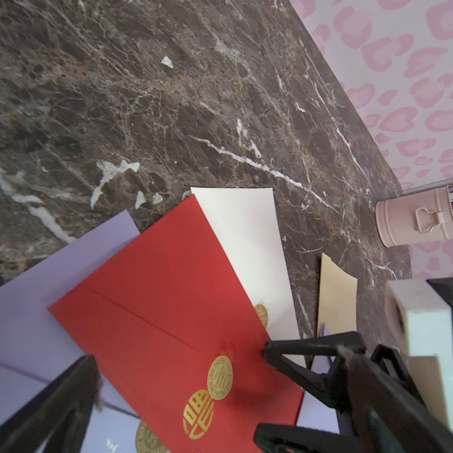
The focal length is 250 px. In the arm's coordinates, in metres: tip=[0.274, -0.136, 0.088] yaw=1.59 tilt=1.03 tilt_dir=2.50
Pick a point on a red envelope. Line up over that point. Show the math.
Red envelope: at (161, 312)
Going straight down, the gripper lands at: (129, 346)
Gap right in the image ≈ 0.019 m
Gap up in the image ≈ 0.018 m
Image right, in the arm's axes = (cos(yaw), sin(yaw)) = (cos(1.59), sin(1.59)) = (-0.019, 1.000)
Image up, in the arm's axes = (-sin(yaw), cos(yaw)) = (-1.000, -0.019)
Move = gap right · image right + gap up · image up = 0.019 · (-0.019, 1.000) + 0.018 · (-1.000, -0.019) = (-0.018, 0.019) m
Target = tip + move = (0.274, -0.136) + (-0.018, 0.019) = (0.256, -0.117) m
Length of the move = √((-0.018)² + 0.019²) = 0.026 m
Lined up before moving (within 0.02 m)? 0.026 ≥ 0.02, so no
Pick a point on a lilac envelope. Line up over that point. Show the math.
Lilac envelope: at (3, 342)
Going straight down, the gripper lands at: (129, 346)
Gap right in the image ≈ -0.057 m
Gap up in the image ≈ 0.007 m
Image right, in the arm's axes = (cos(yaw), sin(yaw)) = (cos(1.59), sin(1.59)) = (-0.019, 1.000)
Image up, in the arm's axes = (-sin(yaw), cos(yaw)) = (-1.000, -0.019)
Move = gap right · image right + gap up · image up = -0.057 · (-0.019, 1.000) + 0.007 · (-1.000, -0.019) = (-0.006, -0.057) m
Target = tip + move = (0.274, -0.136) + (-0.006, -0.057) = (0.268, -0.193) m
Length of the move = √((-0.006)² + (-0.057)²) = 0.057 m
Lined up before moving (within 0.02 m)? 0.057 ≥ 0.02, so no
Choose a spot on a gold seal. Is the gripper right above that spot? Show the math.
Gold seal: at (222, 370)
Going straight down, the gripper lands at: (129, 346)
Gap right in the image ≈ 0.073 m
Gap up in the image ≈ -0.022 m
Image right, in the arm's axes = (cos(yaw), sin(yaw)) = (cos(1.59), sin(1.59)) = (-0.019, 1.000)
Image up, in the arm's axes = (-sin(yaw), cos(yaw)) = (-1.000, -0.019)
Move = gap right · image right + gap up · image up = 0.073 · (-0.019, 1.000) + (-0.022) · (-1.000, -0.019) = (0.021, 0.073) m
Target = tip + move = (0.274, -0.136) + (0.021, 0.073) = (0.295, -0.063) m
Length of the move = √(0.021² + 0.073²) = 0.076 m
Lined up (within 0.02 m)? 0.076 ≥ 0.02, so no
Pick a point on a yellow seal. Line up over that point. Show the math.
Yellow seal: at (259, 307)
Going straight down, the gripper lands at: (129, 346)
Gap right in the image ≈ 0.118 m
Gap up in the image ≈ 0.019 m
Image right, in the arm's axes = (cos(yaw), sin(yaw)) = (cos(1.59), sin(1.59)) = (-0.019, 1.000)
Image up, in the arm's axes = (-sin(yaw), cos(yaw)) = (-1.000, -0.019)
Move = gap right · image right + gap up · image up = 0.118 · (-0.019, 1.000) + 0.019 · (-1.000, -0.019) = (-0.021, 0.118) m
Target = tip + move = (0.274, -0.136) + (-0.021, 0.118) = (0.253, -0.018) m
Length of the move = √((-0.021)² + 0.118²) = 0.120 m
Lined up before moving (within 0.02 m)? 0.120 ≥ 0.02, so no
